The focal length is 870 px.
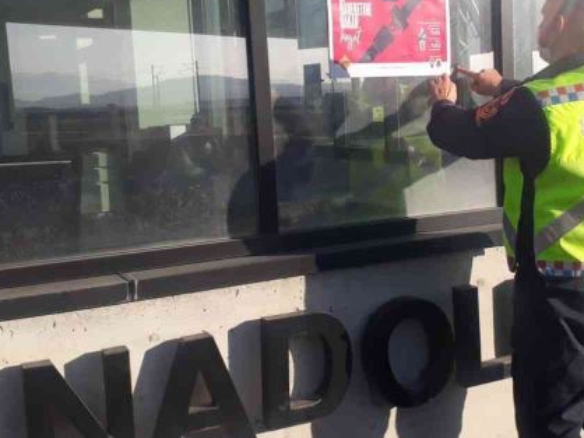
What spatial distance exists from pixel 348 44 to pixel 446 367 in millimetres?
1354

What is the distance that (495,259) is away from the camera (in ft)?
11.9

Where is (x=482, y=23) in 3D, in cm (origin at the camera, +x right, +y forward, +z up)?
(85, 378, 87)

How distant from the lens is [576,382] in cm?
293

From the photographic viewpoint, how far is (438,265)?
3489 mm

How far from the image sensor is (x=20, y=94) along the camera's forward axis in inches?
115

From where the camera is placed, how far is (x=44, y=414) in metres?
2.74

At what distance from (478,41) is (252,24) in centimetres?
113

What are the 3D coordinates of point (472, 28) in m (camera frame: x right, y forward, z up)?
(0.80, 3.77, 0.84)

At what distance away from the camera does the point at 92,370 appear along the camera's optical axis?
287 cm

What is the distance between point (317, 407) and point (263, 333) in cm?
36

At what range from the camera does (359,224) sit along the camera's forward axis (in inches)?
138

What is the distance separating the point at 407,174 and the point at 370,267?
1.87ft

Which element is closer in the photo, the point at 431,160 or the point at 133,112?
the point at 133,112

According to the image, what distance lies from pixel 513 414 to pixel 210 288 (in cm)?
153

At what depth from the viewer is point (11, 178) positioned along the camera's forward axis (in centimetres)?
294

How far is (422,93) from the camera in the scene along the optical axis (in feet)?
12.0

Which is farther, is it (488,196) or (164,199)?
(488,196)

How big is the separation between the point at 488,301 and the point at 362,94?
1016 mm

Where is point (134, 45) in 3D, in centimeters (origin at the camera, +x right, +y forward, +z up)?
(-55, 311, 62)

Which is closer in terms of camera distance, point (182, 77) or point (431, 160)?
point (182, 77)
